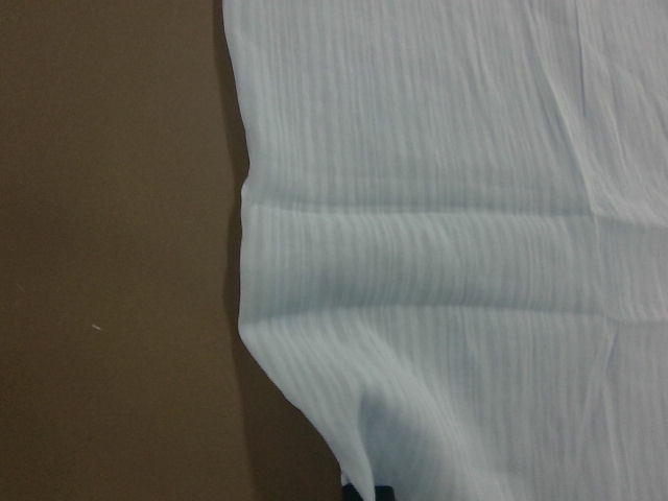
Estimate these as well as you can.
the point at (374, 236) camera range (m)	0.189
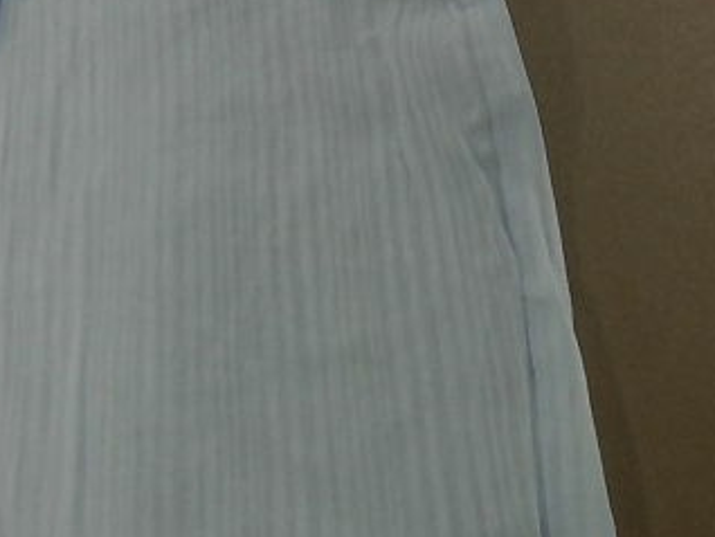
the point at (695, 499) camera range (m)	0.218
